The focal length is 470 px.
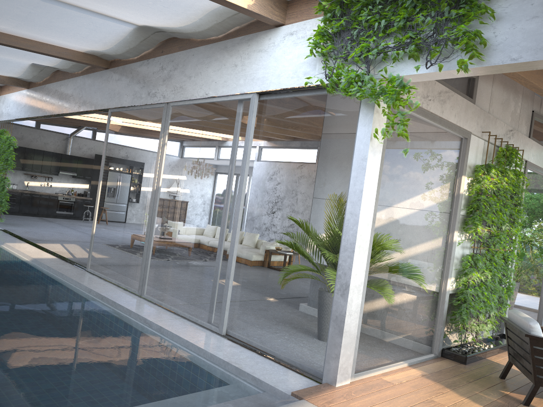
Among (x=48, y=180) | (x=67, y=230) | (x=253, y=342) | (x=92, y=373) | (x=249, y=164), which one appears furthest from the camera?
(x=48, y=180)

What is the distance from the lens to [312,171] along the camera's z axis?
15.3ft

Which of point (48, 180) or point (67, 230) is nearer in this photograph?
point (67, 230)

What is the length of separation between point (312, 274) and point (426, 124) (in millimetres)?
1943

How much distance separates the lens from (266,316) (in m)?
4.89

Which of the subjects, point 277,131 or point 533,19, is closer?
point 533,19

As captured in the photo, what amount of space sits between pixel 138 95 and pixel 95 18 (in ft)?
4.33

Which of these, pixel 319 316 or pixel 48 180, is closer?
pixel 319 316

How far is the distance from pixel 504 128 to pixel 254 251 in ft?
12.1

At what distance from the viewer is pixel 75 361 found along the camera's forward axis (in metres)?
4.08

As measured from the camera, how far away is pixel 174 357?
4.50 meters

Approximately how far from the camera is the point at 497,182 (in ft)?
19.0

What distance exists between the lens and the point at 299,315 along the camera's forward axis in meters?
4.58

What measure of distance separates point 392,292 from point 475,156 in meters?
2.18

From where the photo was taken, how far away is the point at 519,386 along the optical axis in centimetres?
482

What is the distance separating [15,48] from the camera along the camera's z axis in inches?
281

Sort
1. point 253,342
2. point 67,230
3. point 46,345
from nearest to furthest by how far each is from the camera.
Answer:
point 46,345
point 253,342
point 67,230

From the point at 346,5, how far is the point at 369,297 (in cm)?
270

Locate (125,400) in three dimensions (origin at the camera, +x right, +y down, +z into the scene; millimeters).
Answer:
(-1072, 1455, 3465)

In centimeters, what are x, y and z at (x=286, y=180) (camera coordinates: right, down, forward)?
(15, -23, 489)

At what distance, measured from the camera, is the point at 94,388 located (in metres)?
3.60

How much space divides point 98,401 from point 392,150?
325 centimetres

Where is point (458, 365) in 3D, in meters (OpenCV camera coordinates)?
(2.10, 1.81, 5.26)
